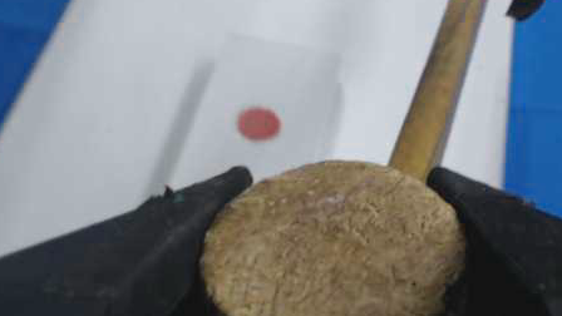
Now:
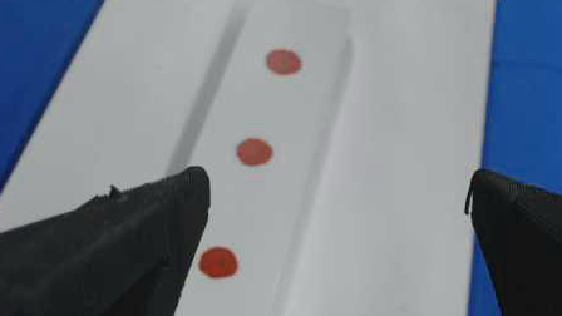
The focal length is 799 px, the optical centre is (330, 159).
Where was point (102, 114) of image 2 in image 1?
[39, 192]
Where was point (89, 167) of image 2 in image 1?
hidden
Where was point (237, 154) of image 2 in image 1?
hidden
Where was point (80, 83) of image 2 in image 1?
[15, 151]
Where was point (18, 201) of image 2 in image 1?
out of view
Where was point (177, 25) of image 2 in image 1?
[133, 74]
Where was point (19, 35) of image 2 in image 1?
out of view
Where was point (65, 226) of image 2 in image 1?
on the gripper
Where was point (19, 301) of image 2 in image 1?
on the gripper
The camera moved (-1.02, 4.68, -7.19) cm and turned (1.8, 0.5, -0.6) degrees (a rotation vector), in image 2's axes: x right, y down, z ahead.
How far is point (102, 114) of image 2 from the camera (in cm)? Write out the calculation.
In image 1: (39, 192)
Lens distortion: small
With the camera's turn undone = (39, 192) rotated by (-1.8, -0.5, 0.6) degrees = (30, 214)
Disparity in y = 214 - 114 = 100 px
Pixels from centre = 214 - 159 = 55 px
Depth = (focal length × move down - pixels from centre × move ahead) / disparity = (799 × 4.68 - 55 × (-7.19)) / 100 = (3739.32 - (-395.45)) / 100 = 4134.77 / 100 = 41.3 cm
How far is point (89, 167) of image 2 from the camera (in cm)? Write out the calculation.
In image 1: hidden, so can't triangulate
Depth ≈ 39.4 cm
